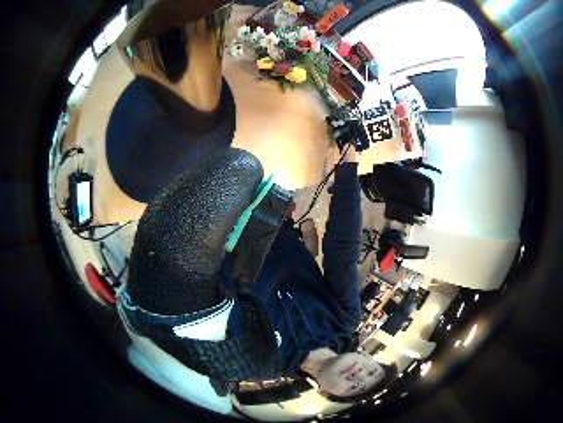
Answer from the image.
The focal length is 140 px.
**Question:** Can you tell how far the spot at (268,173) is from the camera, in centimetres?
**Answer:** about 37.2 centimetres

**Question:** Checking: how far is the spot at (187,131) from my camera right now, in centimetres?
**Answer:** about 25.9 centimetres

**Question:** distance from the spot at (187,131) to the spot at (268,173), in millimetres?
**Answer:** about 244 millimetres

